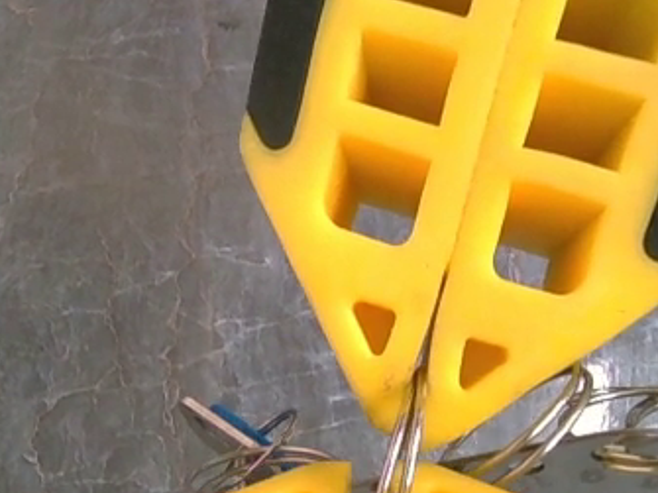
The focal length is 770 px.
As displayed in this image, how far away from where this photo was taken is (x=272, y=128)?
0.084 meters

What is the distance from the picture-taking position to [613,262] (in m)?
0.080

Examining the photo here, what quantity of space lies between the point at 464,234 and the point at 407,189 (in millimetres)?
13

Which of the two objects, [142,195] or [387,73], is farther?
[142,195]

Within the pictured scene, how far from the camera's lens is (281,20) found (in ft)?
0.268

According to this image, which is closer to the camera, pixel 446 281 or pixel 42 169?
pixel 446 281

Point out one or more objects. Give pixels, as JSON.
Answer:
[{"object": "keyring", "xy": [389, 470]}]

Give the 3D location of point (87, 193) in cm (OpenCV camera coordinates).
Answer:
(-7.8, -1.7, 25.1)

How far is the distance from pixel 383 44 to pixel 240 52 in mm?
211

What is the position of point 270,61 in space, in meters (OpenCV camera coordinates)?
(-0.006, -0.020, 0.083)

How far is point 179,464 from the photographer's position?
0.715ft

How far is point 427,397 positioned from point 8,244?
19.0 cm

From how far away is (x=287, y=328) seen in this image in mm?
239

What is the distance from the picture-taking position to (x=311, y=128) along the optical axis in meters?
0.083

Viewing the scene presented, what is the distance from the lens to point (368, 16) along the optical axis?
0.262 ft

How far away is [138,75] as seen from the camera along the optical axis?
273 mm

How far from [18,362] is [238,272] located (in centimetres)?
6.8

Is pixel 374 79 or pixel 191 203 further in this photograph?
pixel 191 203
